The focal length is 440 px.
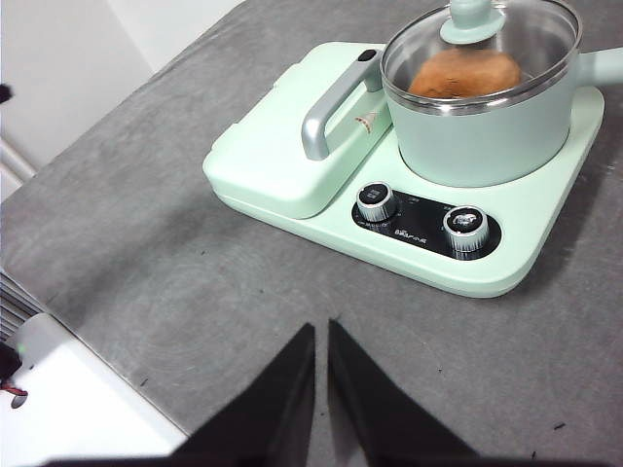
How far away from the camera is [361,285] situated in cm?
42.5

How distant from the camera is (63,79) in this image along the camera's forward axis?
4.471 ft

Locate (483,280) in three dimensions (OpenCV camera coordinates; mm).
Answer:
(123, 36, 330)

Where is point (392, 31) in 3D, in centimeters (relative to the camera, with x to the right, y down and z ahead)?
(12.1, -33.0, 72.4)

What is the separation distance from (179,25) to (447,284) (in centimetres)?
129.8

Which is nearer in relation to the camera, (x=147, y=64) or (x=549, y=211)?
(x=549, y=211)

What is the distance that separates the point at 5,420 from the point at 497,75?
1.890 ft

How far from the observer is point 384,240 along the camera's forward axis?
38.2cm

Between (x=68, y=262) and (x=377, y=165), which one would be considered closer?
(x=377, y=165)

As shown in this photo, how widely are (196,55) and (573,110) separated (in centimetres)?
75.2

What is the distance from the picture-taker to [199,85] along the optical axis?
82.5 cm

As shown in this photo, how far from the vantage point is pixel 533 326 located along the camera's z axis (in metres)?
0.349

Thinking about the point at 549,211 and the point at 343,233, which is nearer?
the point at 549,211

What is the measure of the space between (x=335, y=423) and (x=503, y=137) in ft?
0.973

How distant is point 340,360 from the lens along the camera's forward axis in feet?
0.320

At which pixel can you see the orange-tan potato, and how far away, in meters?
[465,74], 0.354 meters

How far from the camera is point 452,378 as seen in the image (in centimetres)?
34.3

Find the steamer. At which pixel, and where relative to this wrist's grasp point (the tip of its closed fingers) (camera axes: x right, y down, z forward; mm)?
(488, 136), offset (130, -104, 219)

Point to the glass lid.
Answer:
(477, 39)

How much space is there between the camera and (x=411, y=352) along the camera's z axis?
367 mm
